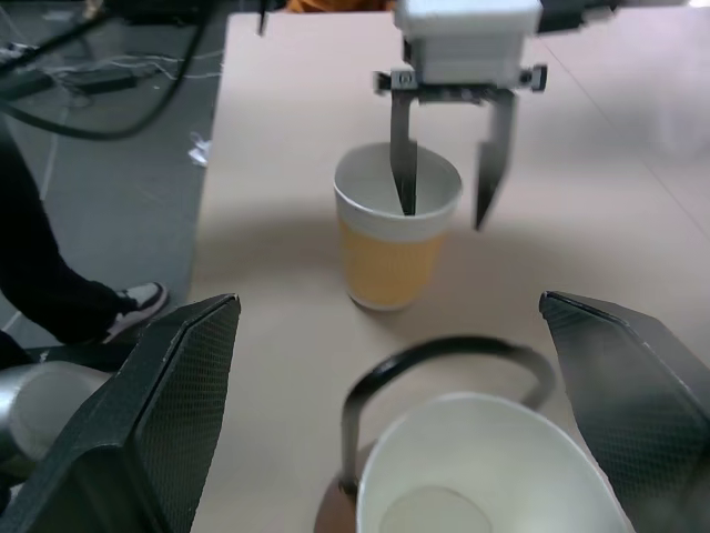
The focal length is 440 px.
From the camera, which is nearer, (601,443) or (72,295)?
(601,443)

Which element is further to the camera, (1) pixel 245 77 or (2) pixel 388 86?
(1) pixel 245 77

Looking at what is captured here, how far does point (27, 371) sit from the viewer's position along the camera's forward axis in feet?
1.05

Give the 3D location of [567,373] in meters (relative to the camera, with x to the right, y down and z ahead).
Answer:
(0.045, 0.022, 0.090)

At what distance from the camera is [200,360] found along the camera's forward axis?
0.08 meters

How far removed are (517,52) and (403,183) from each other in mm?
94

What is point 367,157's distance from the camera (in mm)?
255

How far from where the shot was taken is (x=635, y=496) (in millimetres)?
70

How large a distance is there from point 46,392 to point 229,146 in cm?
25.1

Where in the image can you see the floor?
(123,167)

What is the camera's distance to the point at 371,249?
0.25 m

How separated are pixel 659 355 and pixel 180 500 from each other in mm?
77

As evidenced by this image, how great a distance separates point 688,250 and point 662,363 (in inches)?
13.51

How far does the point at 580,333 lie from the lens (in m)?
0.09

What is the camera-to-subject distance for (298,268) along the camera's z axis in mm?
315

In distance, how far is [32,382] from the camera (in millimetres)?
311

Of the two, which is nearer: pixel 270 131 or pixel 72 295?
pixel 270 131

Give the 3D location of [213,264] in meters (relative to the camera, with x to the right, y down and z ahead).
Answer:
(-0.098, -0.002, 0.316)
